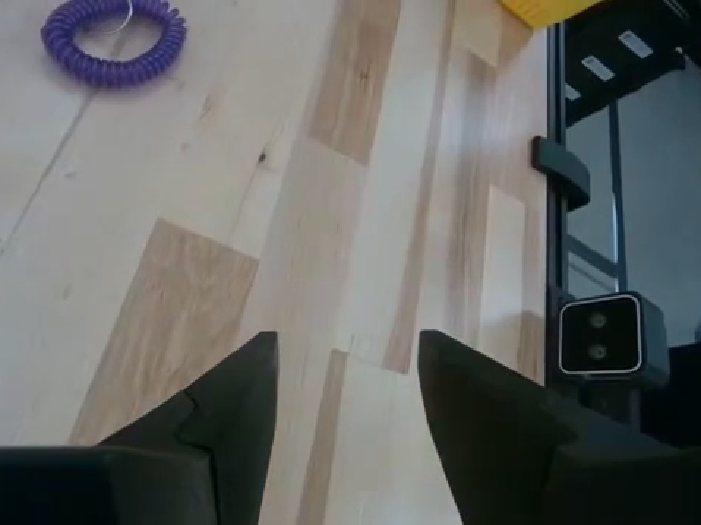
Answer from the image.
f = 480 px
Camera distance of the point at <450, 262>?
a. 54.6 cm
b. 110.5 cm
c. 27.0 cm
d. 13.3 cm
c
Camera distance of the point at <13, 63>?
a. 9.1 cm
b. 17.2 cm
b
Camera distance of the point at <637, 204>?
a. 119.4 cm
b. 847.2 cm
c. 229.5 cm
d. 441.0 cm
c
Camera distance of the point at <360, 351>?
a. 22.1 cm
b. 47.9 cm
a
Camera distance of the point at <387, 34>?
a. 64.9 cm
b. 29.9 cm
b
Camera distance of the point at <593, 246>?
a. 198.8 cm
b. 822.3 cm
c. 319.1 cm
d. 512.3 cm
a
